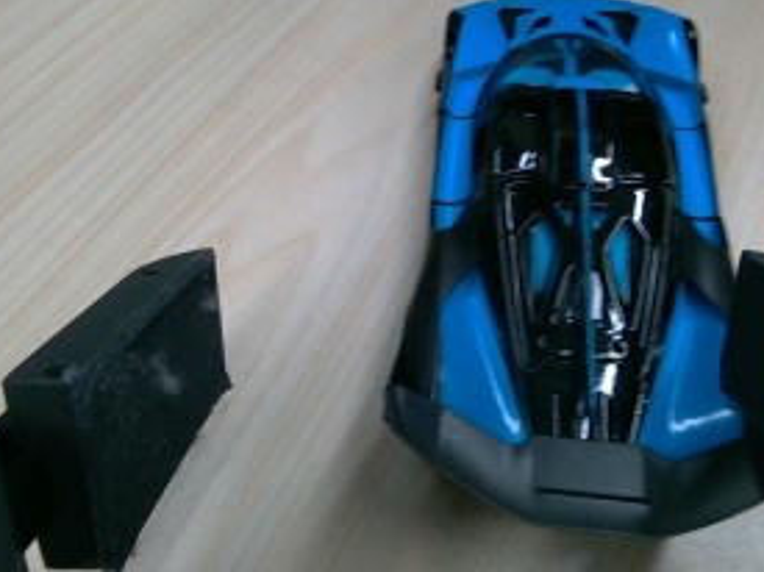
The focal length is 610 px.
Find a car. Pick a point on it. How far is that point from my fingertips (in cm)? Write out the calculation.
Where the fingertips would meet: at (471, 279), depth ≈ 11.4 cm
Car: at (559, 404), depth ≈ 10.0 cm
Forward = object depth - fingertip depth = 10.0 - 11.4 = -1.4 cm
Right of the fingertips ≈ 1.4 cm
Down from the fingertips ≈ 2.0 cm
Total distance = √(forward² + right² + down²) = √((-1.4)² + 1.4² + 2.0²) = 2.8 cm
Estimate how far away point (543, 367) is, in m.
0.100
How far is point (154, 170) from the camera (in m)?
0.175
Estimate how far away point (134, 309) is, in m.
0.073
